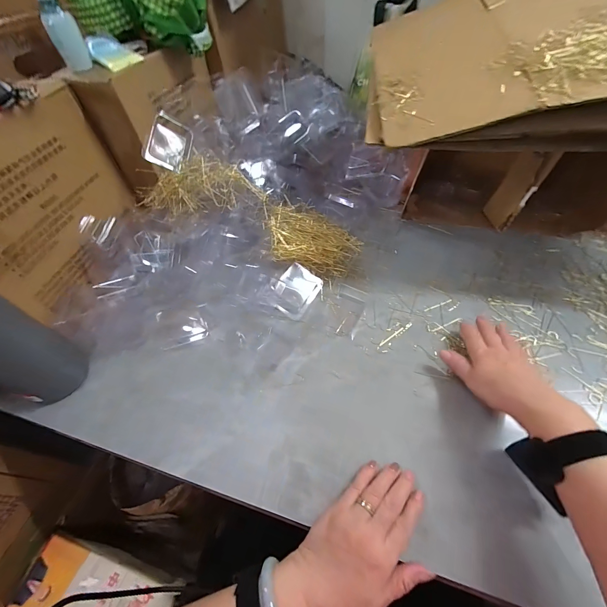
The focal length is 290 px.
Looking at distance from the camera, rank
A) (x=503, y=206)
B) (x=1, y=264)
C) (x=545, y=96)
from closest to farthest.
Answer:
(x=545, y=96)
(x=1, y=264)
(x=503, y=206)

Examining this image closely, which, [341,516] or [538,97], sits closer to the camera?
[341,516]

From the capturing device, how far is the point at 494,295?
0.483m

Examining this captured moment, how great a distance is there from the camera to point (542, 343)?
43.0 cm

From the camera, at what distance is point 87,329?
45.5 cm

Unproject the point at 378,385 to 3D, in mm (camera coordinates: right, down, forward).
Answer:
(104, 114, 404)

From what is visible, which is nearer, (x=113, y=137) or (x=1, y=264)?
(x=1, y=264)

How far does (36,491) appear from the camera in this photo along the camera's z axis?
0.561 metres

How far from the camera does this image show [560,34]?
14.42 inches

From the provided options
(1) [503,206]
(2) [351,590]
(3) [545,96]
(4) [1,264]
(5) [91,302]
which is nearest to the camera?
(2) [351,590]

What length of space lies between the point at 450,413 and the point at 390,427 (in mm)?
77

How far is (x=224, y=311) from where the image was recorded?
19.36 inches

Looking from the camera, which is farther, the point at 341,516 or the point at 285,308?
the point at 285,308

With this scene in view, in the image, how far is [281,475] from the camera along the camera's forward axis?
0.343m

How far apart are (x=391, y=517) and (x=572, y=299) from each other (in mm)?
451

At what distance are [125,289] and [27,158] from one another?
0.211 meters

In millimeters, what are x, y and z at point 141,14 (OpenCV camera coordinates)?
(-260, -464, 468)

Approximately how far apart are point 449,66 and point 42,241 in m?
0.640

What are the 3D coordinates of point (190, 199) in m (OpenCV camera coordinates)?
(-0.194, -0.179, 0.501)

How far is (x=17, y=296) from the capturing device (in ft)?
1.354

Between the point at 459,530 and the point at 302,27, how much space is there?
1.131m

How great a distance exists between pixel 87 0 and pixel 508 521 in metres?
0.909

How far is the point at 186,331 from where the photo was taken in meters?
0.482
